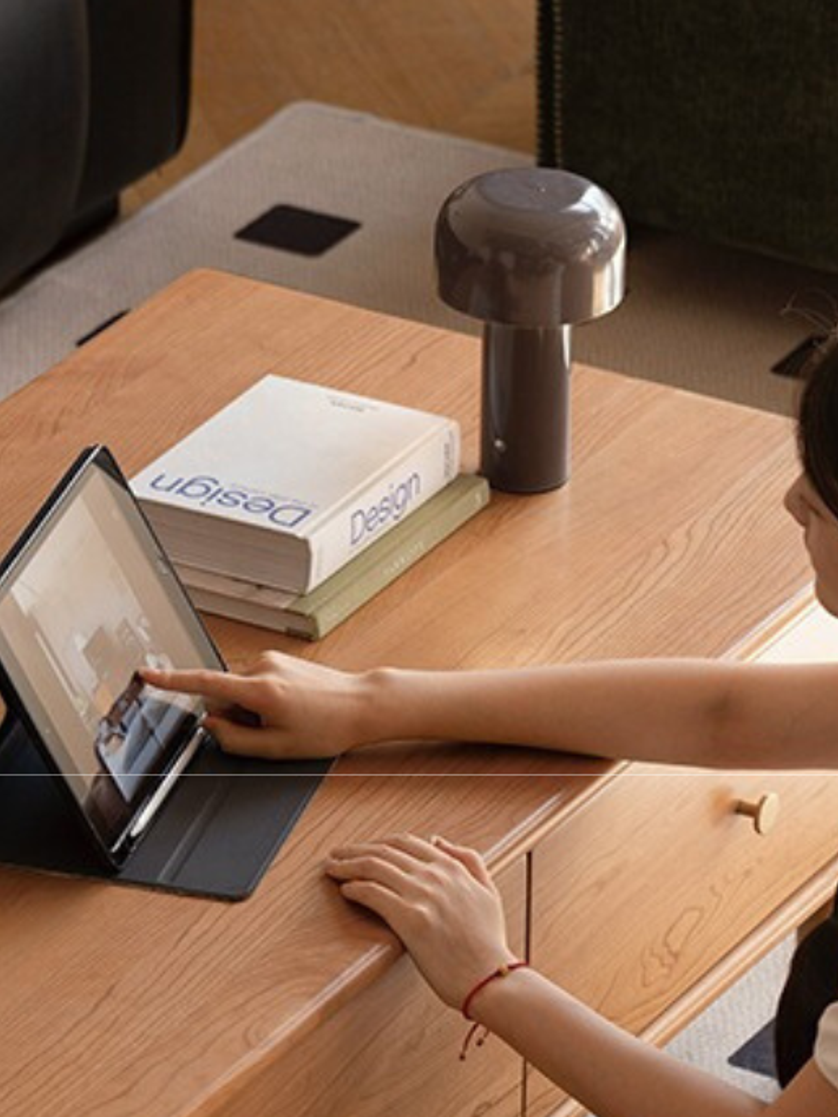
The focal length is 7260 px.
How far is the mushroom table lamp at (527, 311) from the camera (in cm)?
441.8
